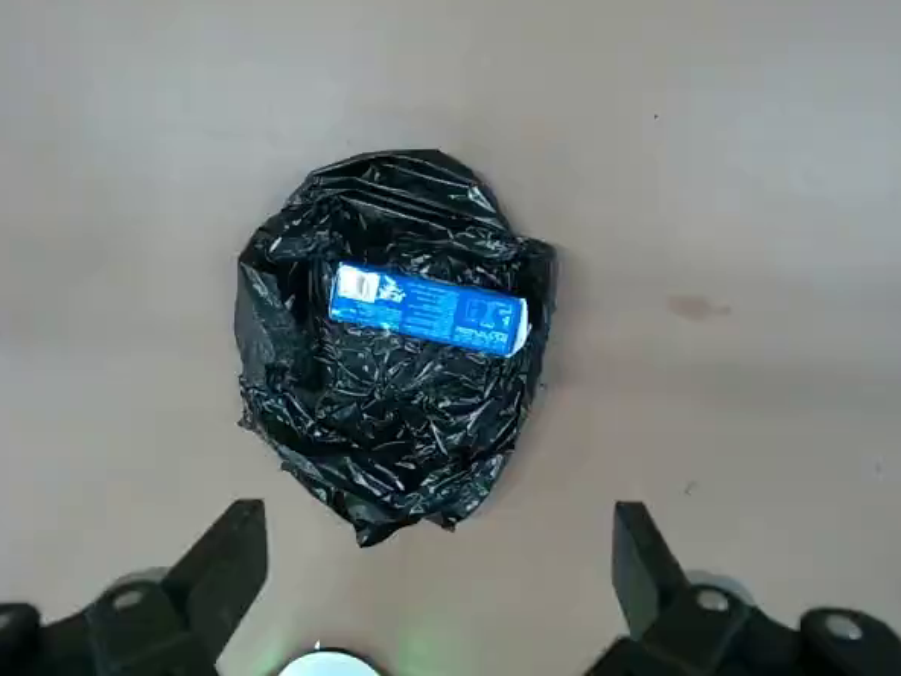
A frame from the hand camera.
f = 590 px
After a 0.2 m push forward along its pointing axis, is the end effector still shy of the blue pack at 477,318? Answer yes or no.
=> yes
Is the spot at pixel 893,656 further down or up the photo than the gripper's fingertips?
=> down
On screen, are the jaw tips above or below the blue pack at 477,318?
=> below
